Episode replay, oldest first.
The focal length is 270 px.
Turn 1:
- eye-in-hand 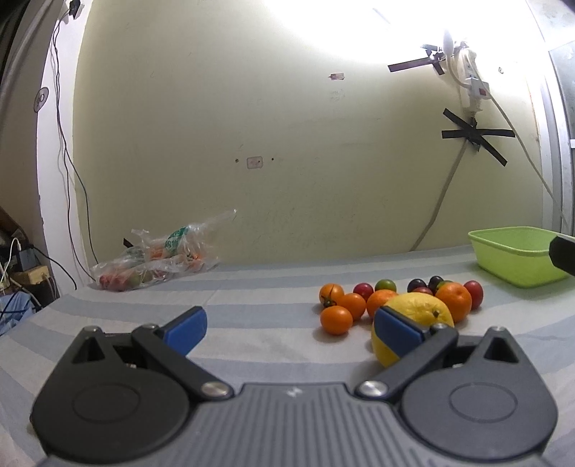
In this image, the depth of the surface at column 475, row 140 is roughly 0.479m.
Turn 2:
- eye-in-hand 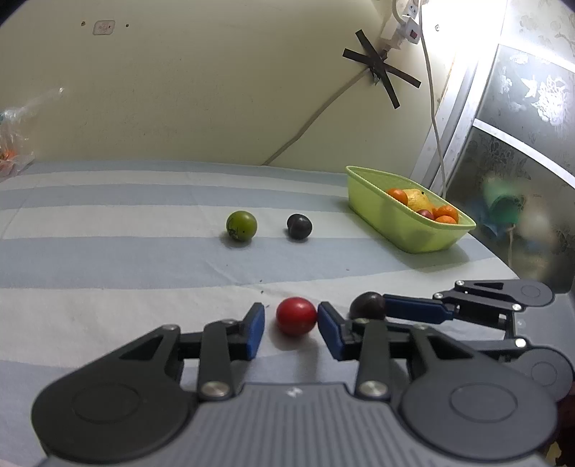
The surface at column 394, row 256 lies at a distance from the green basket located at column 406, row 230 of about 0.034m.
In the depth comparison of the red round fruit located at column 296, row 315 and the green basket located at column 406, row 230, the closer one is the red round fruit.
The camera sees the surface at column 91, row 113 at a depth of 0.286m.
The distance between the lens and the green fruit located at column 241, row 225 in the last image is 0.227m.
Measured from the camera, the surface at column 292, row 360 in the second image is 0.150m away.
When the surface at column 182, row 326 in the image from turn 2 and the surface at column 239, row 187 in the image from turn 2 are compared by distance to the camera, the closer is the surface at column 182, row 326 in the image from turn 2.
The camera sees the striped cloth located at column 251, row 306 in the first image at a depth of 0.350m.
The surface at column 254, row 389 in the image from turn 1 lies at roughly 0.059m from the camera.
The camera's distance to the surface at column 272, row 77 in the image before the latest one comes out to 0.501m.
